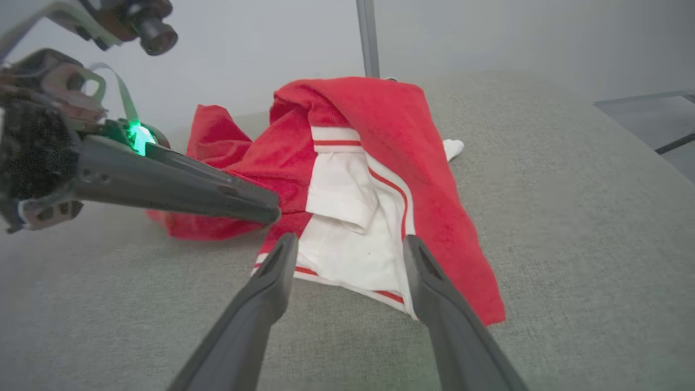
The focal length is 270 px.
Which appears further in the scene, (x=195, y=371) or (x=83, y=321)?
(x=83, y=321)

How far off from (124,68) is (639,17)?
1.185 meters

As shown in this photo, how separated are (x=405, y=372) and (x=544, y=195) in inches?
6.86

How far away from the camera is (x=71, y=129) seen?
0.105m

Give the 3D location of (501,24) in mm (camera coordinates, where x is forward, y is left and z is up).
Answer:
(608, -360, 395)

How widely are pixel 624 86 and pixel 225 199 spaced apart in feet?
3.570

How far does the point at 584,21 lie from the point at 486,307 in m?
0.829

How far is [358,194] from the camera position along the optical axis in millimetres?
181

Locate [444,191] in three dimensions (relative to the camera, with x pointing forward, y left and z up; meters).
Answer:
(0.149, -0.054, 0.002)

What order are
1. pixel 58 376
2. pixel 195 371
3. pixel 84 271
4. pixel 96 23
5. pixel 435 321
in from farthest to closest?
pixel 84 271, pixel 58 376, pixel 96 23, pixel 435 321, pixel 195 371

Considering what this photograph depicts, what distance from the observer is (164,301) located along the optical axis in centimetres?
20.2

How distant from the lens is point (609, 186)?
0.701ft

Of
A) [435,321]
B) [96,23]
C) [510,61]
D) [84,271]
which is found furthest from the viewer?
[510,61]

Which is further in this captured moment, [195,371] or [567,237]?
[567,237]

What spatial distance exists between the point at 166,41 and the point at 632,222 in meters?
0.325

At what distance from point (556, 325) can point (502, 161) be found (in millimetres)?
144

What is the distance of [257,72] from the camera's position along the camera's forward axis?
57.6 cm

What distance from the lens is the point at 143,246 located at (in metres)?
0.241

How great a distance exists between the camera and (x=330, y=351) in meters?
0.165

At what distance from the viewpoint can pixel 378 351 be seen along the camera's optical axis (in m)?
0.161

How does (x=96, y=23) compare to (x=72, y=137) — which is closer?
(x=72, y=137)

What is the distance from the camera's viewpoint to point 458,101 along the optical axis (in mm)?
335

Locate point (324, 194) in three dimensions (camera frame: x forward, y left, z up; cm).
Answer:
(18.5, 1.5, 0.1)
